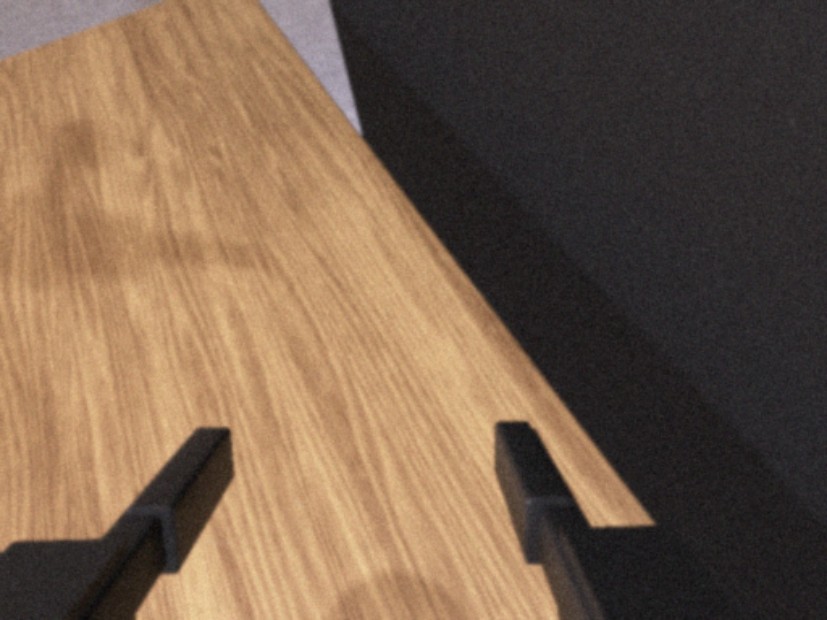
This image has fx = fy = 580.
how far left or right do the fingers have to go to be in line with the surface at (15, 470)
I need it in inches. Answer: Left 9.5 inches
Along the direction of approach, how far does the surface at (709, 133) lie ahead of the tips? I need it in inches. Answer: 7.0 inches
teleop check: sideways distance from claw to the surface at (709, 133)? I need it in inches. Answer: Right 6.8 inches
How far is it from the fingertips to the surface at (726, 385)? I need it in inches. Answer: 13.0 inches
Forward gap along the gripper's pointing direction between gripper tips and the surface at (15, 470)? I need it in inches. Answer: 8.5 inches
